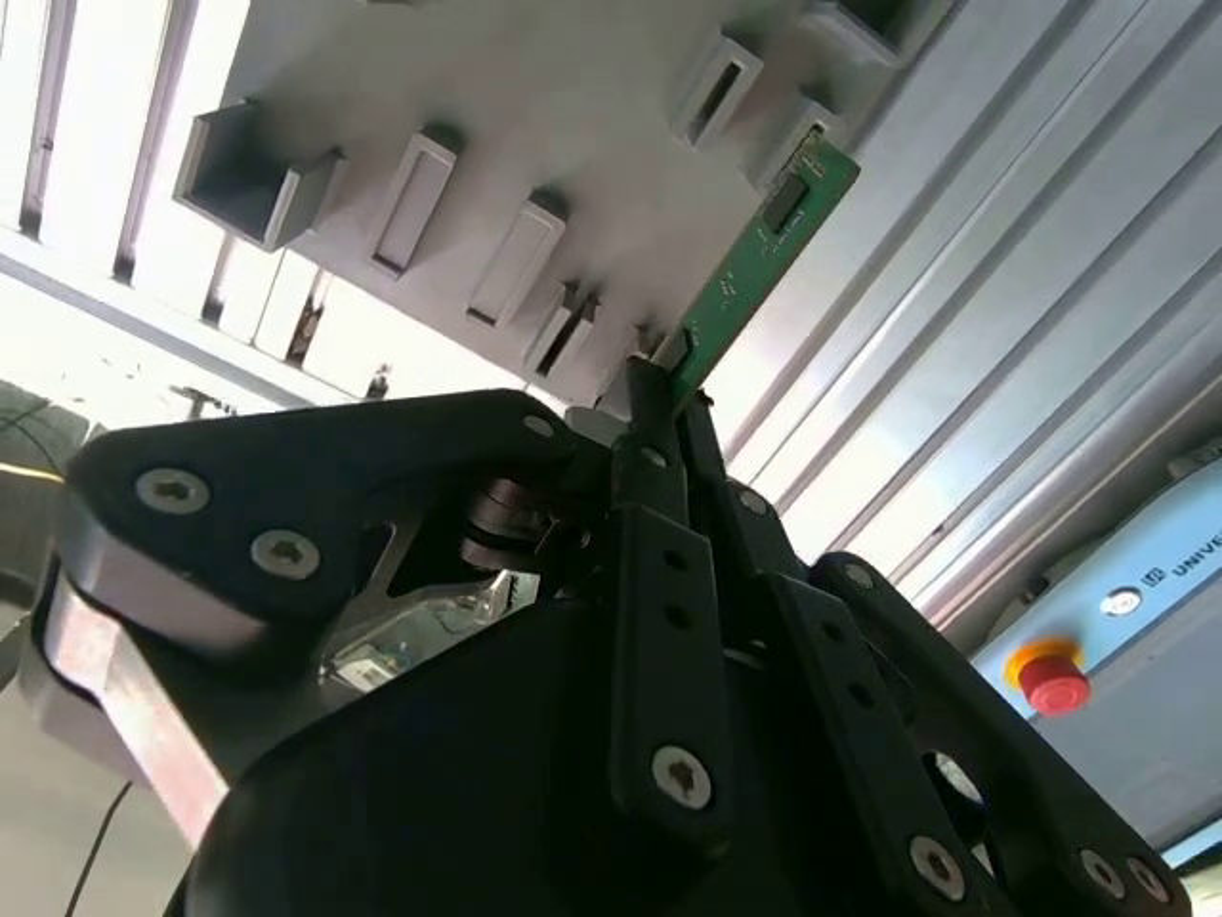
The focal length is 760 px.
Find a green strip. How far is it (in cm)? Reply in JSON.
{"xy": [766, 249], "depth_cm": 15.3}
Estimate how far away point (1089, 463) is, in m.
0.358
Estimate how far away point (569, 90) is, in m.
0.277
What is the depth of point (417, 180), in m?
0.288
